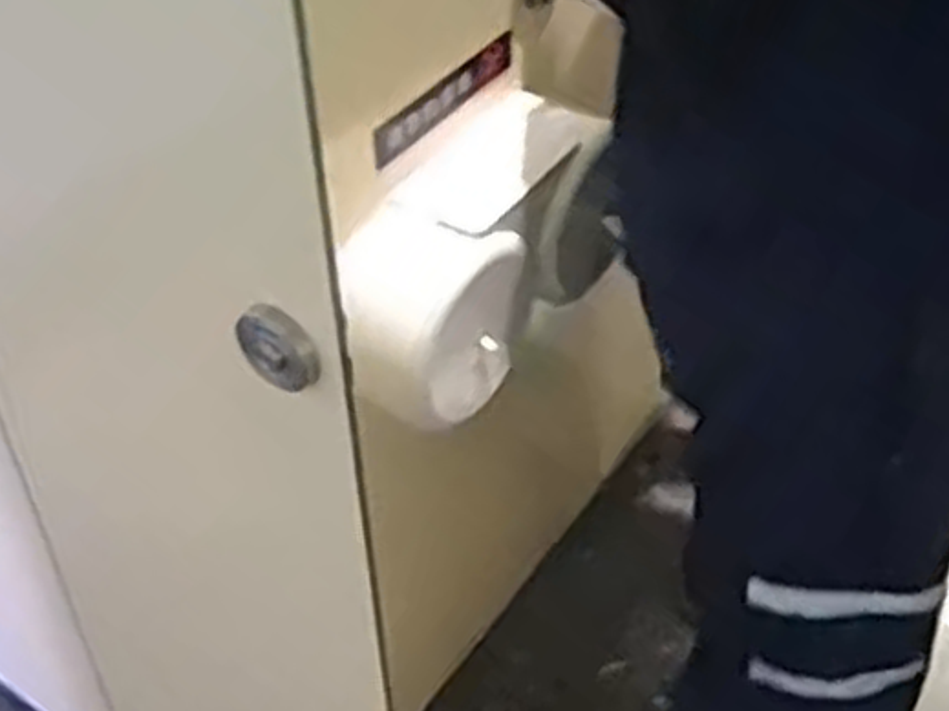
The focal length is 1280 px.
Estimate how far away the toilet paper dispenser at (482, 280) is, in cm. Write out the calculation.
Opposite edges: (604, 122), (365, 400)
Real span ≈ 31.8 cm
Span in the image = √((604 − 365)² + (400 − 122)²) = 367 px
Distance from the camera = focal length × real span / span in the image = 1280 × 31.8 / 367 = 110.9 cm
